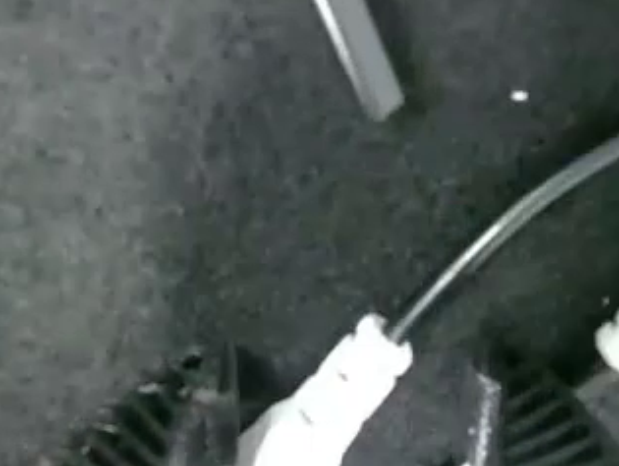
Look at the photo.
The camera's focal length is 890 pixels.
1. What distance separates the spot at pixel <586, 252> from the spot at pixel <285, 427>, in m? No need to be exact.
0.04 m
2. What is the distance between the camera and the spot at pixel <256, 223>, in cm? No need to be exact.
11 cm
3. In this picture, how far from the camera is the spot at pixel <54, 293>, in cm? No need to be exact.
11 cm
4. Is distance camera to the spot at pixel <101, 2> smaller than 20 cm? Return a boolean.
true
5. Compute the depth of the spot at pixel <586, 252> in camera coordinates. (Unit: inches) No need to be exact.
4 in
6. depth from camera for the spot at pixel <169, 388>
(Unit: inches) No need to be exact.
5 in
